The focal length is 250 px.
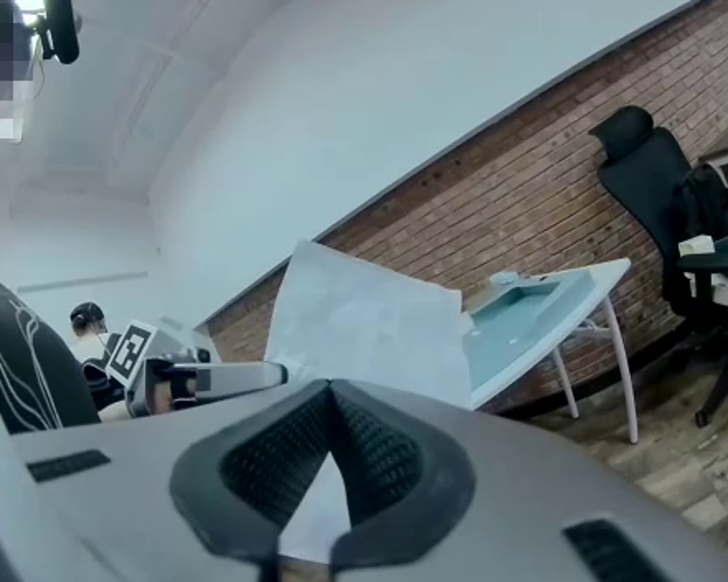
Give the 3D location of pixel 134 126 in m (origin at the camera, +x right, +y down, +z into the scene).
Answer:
(-1.925, -1.328, 1.292)

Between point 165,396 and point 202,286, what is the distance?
77.59 inches

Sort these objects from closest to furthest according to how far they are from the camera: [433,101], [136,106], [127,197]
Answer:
[433,101]
[136,106]
[127,197]

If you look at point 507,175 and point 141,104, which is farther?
point 141,104

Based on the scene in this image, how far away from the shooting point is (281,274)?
1615mm

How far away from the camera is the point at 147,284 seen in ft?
5.948

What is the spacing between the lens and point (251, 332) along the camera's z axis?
1.841 m

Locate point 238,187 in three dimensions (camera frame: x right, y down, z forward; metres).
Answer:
(-0.846, -0.688, 1.454)

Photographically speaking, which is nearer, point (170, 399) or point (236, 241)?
point (170, 399)

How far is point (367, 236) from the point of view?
134.8 cm

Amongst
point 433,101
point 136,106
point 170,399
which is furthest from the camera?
point 136,106

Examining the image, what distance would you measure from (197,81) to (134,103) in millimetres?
551

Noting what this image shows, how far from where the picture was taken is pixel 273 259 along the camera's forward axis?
145.7cm

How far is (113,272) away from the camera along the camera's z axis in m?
1.563

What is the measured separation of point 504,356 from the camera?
55.9cm

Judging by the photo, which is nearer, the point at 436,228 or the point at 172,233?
the point at 436,228

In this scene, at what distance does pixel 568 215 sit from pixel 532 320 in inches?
31.78

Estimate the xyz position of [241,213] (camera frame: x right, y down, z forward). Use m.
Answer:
(-0.815, -0.505, 1.486)

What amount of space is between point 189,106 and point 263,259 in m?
1.564

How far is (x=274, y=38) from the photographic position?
3.619 feet

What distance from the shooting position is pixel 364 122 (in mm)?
1073

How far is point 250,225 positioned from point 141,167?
1.633 meters

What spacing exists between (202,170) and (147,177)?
3.300ft
